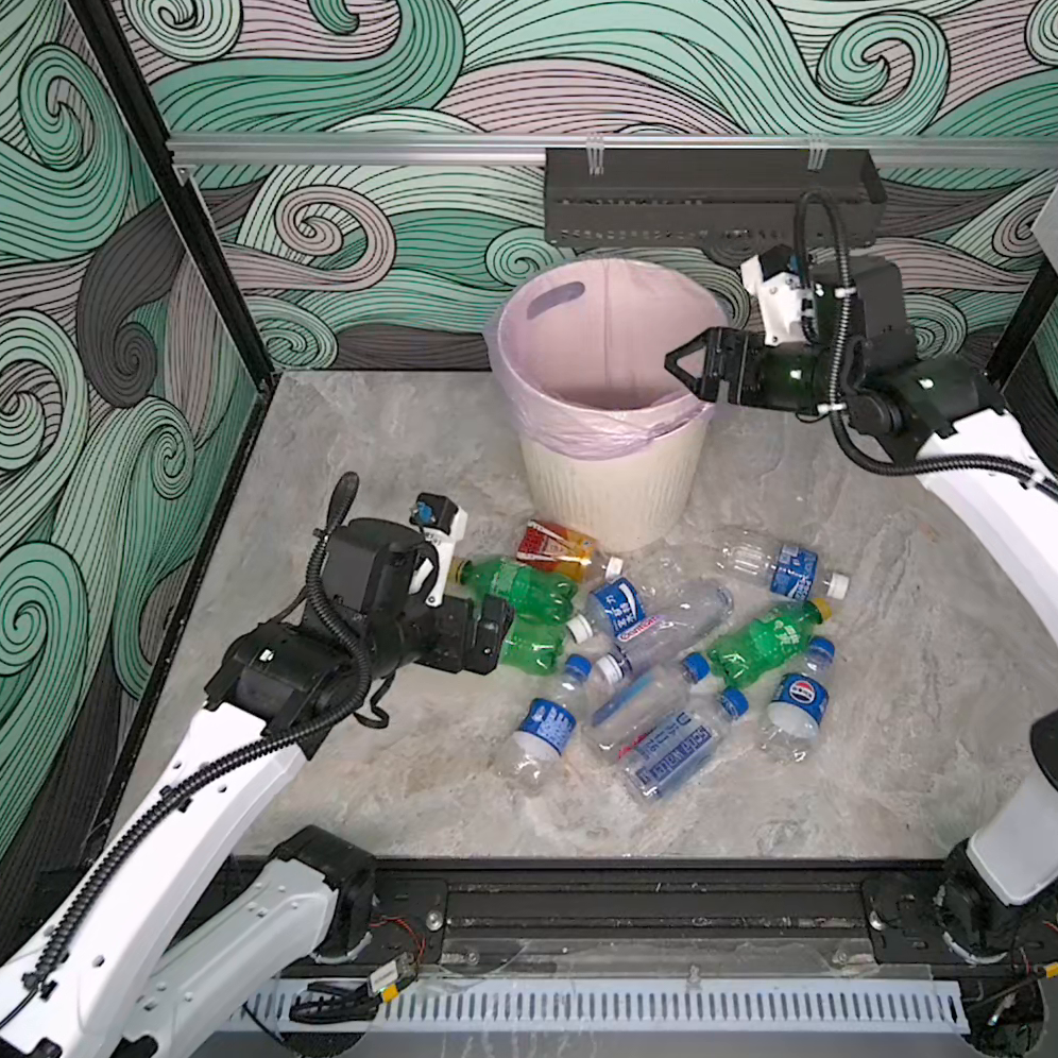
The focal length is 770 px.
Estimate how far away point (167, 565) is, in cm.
101.7
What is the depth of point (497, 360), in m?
0.853
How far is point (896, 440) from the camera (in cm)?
55.9
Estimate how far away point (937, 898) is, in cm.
74.9
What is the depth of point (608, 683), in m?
0.889
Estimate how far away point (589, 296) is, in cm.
97.9
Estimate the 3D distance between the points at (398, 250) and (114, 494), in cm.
48.4
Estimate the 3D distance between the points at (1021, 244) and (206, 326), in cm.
117.1
